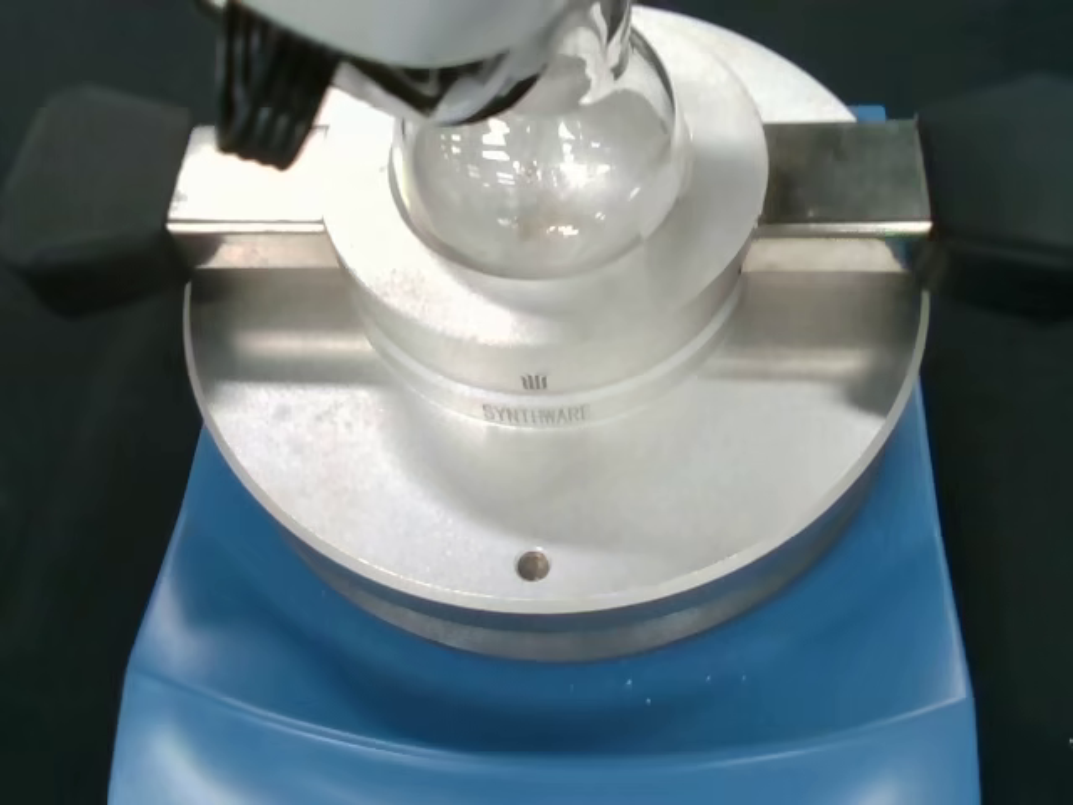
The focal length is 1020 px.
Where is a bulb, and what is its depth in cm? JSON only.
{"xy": [549, 188], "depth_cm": 17.1}
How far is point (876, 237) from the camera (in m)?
0.184
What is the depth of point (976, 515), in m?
0.269
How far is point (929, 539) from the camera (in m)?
0.207
